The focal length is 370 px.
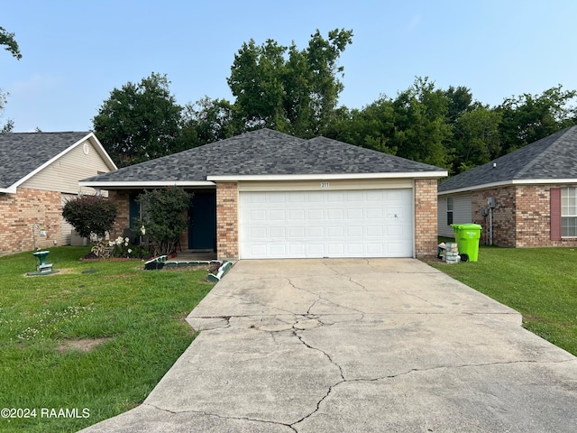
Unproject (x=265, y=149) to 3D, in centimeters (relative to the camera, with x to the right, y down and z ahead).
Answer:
(-92, -269, 1480)

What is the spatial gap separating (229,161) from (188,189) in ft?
5.77

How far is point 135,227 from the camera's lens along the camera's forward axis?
11422 mm

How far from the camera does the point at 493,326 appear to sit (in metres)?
4.97

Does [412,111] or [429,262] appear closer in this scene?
[429,262]

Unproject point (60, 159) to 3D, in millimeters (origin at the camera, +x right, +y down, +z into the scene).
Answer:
(-10447, -2627, 16953)

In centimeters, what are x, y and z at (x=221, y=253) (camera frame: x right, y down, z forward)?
(-202, 112, 1109)

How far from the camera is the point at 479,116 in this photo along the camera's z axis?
31109 mm

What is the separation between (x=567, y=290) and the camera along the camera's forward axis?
7172 millimetres

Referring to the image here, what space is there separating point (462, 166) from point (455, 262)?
22.0m

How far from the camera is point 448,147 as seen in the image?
1283 inches

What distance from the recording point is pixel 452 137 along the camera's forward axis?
32.9 metres

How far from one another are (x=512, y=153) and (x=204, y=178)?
15.5m

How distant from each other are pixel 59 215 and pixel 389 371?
17.3m

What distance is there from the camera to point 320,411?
288 cm

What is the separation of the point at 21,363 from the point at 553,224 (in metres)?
15.9

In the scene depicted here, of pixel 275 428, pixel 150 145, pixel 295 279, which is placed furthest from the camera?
pixel 150 145

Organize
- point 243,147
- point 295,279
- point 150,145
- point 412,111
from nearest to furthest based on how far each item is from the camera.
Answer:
point 295,279 → point 243,147 → point 412,111 → point 150,145

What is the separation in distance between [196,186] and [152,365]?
349 inches

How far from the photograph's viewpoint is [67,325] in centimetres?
521

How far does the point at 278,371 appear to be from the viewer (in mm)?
3648

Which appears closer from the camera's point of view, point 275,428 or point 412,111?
point 275,428

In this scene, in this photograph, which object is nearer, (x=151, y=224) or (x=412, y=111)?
(x=151, y=224)
